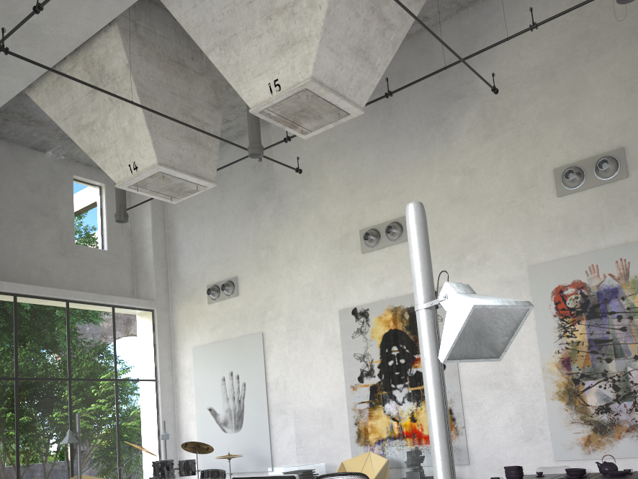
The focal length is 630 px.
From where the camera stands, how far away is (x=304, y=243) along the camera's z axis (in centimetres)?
1297

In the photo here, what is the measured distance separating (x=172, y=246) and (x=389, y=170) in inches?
269

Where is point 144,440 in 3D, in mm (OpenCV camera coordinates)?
(-9543, 10882, 33474)

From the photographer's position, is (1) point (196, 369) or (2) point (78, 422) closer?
(2) point (78, 422)

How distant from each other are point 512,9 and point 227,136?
7.00 metres

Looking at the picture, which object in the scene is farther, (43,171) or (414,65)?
(43,171)

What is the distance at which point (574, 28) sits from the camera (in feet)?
33.8

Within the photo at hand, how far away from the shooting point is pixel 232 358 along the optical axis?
14.3 m

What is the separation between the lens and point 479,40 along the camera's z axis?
37.2 ft

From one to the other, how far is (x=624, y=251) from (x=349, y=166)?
5414mm

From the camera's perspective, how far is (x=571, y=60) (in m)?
10.2

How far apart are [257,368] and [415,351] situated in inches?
169

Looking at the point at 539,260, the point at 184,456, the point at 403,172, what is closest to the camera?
the point at 539,260

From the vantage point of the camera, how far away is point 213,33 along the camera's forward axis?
30.1 feet

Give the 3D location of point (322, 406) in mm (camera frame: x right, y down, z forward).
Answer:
(59, 3219, 11941)

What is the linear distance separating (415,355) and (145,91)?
6.10 m

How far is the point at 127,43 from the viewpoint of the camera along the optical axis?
1019 centimetres

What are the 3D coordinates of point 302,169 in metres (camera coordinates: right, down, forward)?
(-0.33, -1.40, 13.38)

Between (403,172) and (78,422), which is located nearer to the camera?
(78,422)

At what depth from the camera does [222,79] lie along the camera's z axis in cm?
1172

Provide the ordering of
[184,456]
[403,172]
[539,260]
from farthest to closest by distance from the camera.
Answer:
[184,456], [403,172], [539,260]

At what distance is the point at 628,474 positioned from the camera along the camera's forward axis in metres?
6.83

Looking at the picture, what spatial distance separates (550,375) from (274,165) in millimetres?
7321
